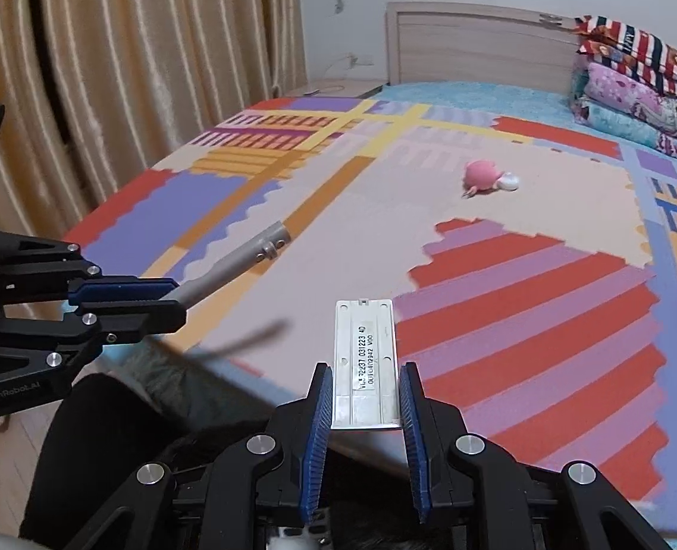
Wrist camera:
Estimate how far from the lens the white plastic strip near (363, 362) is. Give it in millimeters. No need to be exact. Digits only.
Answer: 128
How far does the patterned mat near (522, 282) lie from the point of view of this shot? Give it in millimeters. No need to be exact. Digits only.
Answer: 222
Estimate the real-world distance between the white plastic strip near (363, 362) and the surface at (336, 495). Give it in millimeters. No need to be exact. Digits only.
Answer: 156
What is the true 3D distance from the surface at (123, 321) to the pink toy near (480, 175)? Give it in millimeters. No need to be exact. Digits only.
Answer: 294
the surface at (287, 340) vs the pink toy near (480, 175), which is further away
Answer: pink toy near (480, 175)
